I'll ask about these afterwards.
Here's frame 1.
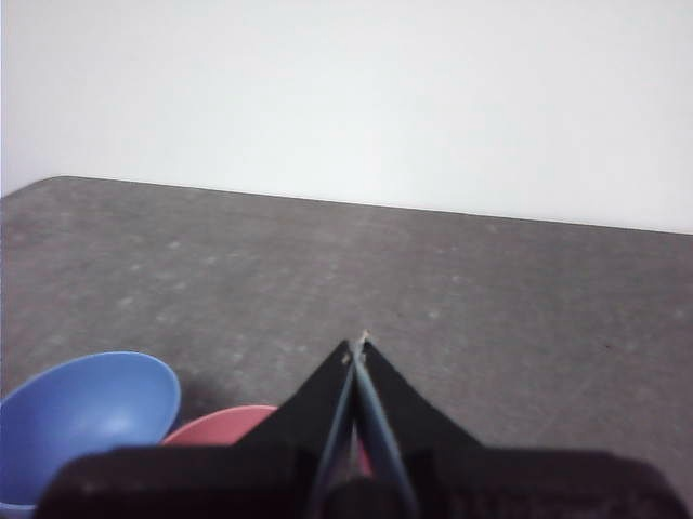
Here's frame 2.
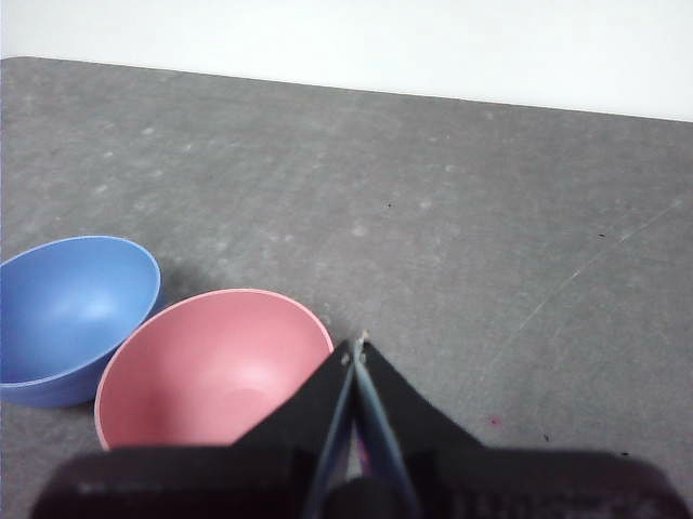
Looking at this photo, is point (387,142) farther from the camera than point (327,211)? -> yes
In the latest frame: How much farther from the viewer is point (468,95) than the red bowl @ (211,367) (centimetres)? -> 37.2
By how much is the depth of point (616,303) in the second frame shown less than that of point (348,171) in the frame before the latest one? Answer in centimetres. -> 37.5
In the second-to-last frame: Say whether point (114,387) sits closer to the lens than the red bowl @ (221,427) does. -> no
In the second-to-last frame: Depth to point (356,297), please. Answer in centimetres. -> 60.9
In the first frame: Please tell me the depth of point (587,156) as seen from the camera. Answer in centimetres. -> 70.8
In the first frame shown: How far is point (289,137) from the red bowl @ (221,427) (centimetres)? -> 55.1
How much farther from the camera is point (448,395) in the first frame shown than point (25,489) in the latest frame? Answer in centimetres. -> 14.5
